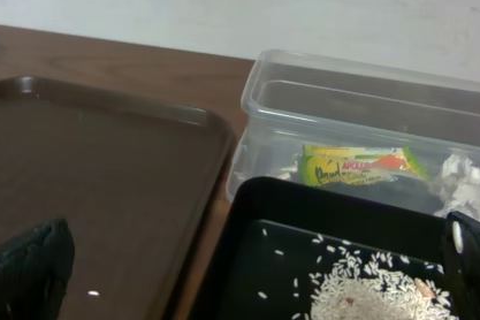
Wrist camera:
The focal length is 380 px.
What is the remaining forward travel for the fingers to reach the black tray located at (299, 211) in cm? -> 17.7
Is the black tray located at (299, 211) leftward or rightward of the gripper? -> right
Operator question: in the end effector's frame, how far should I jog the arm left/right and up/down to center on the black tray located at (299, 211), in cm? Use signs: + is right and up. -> 4.1, -13.4
